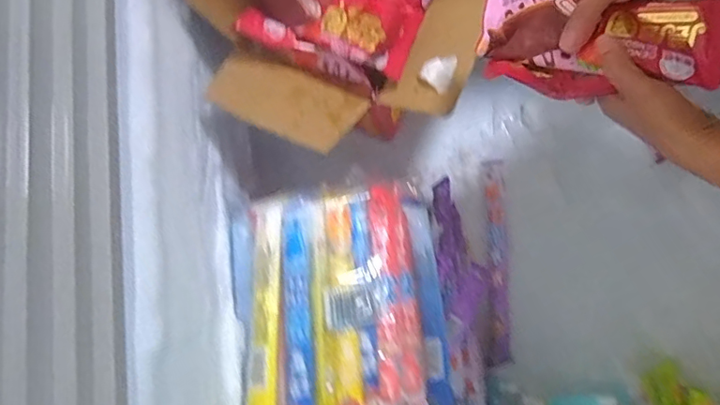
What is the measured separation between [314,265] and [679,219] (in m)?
0.493

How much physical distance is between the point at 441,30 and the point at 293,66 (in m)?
0.170

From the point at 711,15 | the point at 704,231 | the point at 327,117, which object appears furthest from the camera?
the point at 704,231

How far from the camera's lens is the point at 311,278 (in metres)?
0.586

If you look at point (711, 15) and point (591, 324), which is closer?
point (711, 15)

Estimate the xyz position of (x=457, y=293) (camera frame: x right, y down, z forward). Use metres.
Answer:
(0.116, 0.107, 0.623)

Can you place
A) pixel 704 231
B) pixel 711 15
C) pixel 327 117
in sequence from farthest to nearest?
pixel 704 231 → pixel 327 117 → pixel 711 15

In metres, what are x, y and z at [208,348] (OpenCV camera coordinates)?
(-0.143, 0.139, 0.554)

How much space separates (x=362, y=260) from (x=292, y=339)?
0.344ft

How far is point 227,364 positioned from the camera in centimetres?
58.4

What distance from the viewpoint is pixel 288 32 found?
1.908 feet

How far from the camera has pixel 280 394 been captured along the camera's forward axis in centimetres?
56.3

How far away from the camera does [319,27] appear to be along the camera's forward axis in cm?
56.0

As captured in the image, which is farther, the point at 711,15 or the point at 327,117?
the point at 327,117

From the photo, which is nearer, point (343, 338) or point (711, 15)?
point (711, 15)

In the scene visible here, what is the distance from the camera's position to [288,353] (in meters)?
0.568

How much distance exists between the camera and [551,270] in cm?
71.7

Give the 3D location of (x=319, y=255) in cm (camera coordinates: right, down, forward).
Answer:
(-4.2, 5.6, 58.9)

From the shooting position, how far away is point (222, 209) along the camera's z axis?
2.048 feet

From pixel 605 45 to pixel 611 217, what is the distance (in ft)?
1.277

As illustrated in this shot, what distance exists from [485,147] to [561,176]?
0.401ft

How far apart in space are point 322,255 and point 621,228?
419mm

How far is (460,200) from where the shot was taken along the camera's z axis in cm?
73.0
